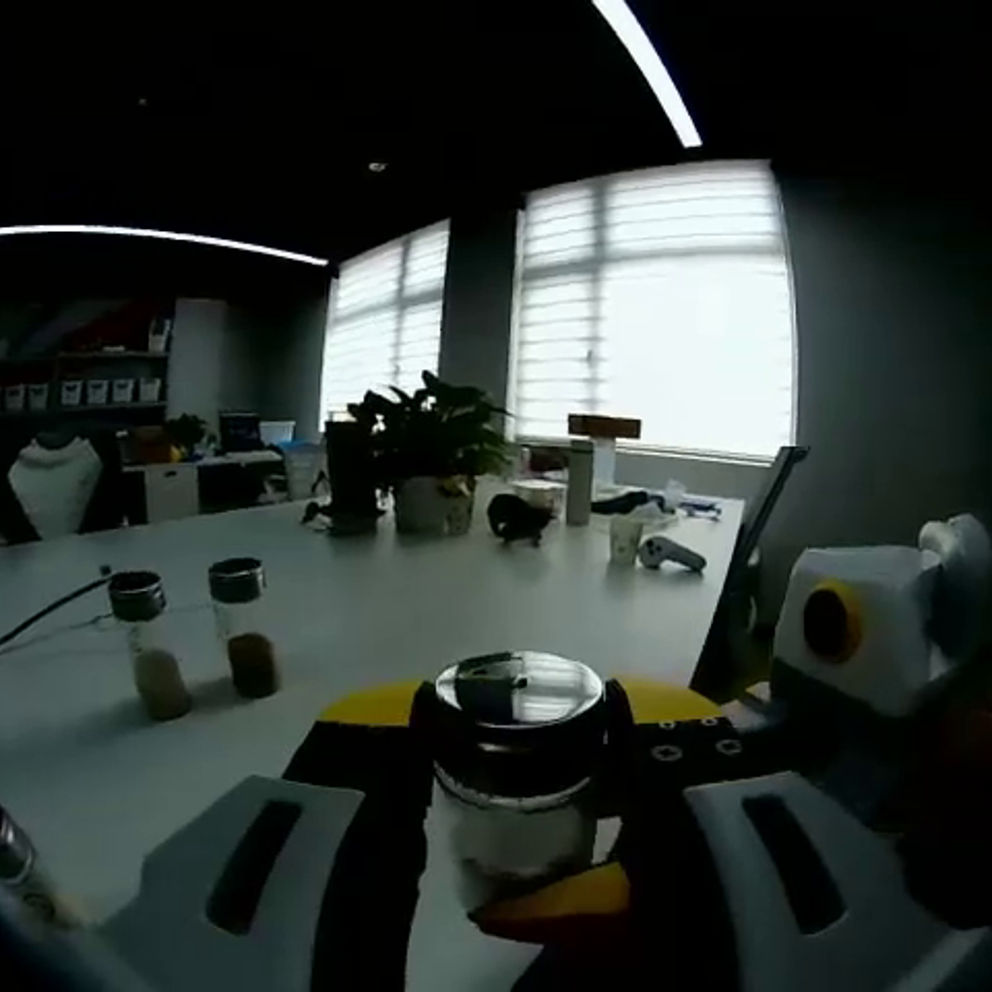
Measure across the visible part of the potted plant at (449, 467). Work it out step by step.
Actual span: about 32.0 cm
Edge pixels: (418, 389), (471, 519)
Span in the image = sqrt((471 - 418)^2 + (519 - 389)^2) = 140 px
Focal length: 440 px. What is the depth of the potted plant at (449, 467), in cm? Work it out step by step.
Distance = focal length * actual span / span in the image = 440 * 32.0 / 140 = 100.6 cm
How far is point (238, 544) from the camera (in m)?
0.751
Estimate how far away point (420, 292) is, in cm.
312.3
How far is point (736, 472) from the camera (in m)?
2.038
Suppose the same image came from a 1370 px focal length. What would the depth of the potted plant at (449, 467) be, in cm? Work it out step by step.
Distance = focal length * actual span / span in the image = 1370 * 32.0 / 140 = 313.1 cm
